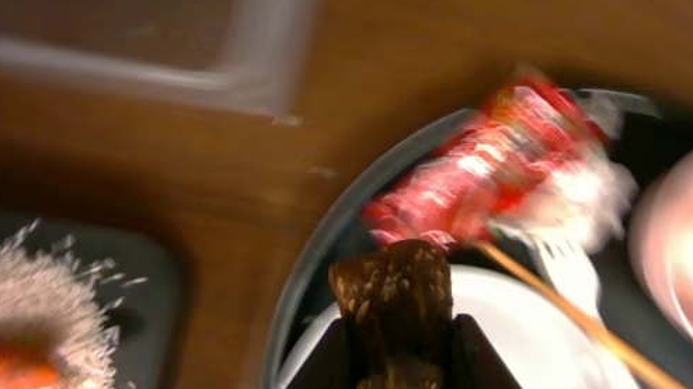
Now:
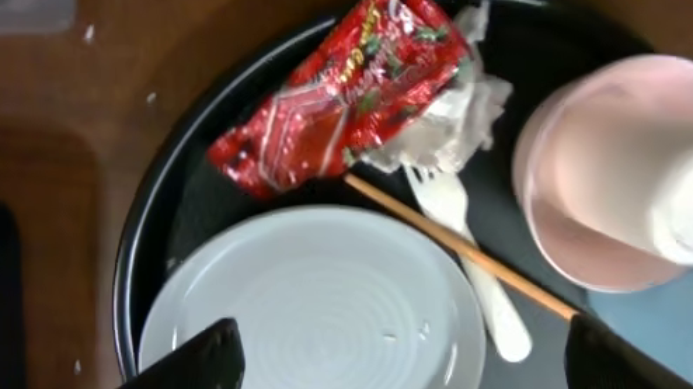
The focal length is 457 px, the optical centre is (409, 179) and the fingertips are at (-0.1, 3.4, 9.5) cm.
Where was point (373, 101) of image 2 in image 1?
[508, 170]
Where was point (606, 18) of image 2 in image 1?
out of view
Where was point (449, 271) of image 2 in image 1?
[583, 355]
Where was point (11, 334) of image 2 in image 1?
[165, 377]
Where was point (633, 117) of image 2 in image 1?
out of view
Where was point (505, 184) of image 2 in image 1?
[627, 269]
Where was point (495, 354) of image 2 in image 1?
out of view
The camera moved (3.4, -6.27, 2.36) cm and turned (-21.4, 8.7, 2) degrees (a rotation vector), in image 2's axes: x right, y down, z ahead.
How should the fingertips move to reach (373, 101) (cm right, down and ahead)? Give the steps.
Same point in image 1: (508, 170)
Lens distortion: small
With the camera's turn undone = (508, 170) rotated by (21.4, -8.7, -2) degrees = (438, -11)
Shift in y = -11 - 101 = -112 px
Pixels from centre = -11 - 179 = -190 px
Depth = (focal length * move down - pixels from centre * move ahead) / shift = (457 * (-6.27) - (-190) * 2.36) / (-112) = (-2865.39 - (-448.4)) / (-112) = -2416.99 / (-112) = 21.6 cm
Right of the camera = (x - centre x) * depth / focal length = (373 - 409) * 21.6 / 457 = -1.7 cm
Down from the camera = (y - centre y) * depth / focal length = (101 - 179) * 21.6 / 457 = -3.7 cm
From the fingertips = (right, down, depth) - fingertips = (-1.7, -3.7, 21.6) - (-0.1, 3.4, 9.5) = (-1.6, -7.1, 12.1) cm
Between the fingers? no
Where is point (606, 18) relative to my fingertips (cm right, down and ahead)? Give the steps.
Same point in image 1: out of view, so can't triangulate
Depth by eye ~ 23.8 cm
Right of the camera = (x - centre x) * depth / focal length = (606 - 409) * 23.8 / 457 = 10.3 cm
Down from the camera = (y - centre y) * depth / focal length = (18 - 179) * 23.8 / 457 = -8.4 cm
From the fingertips = (right, down, depth) - fingertips = (10.3, -8.4, 23.8) - (-0.1, 3.4, 9.5) = (10.4, -11.8, 14.3) cm
Between the fingers? no
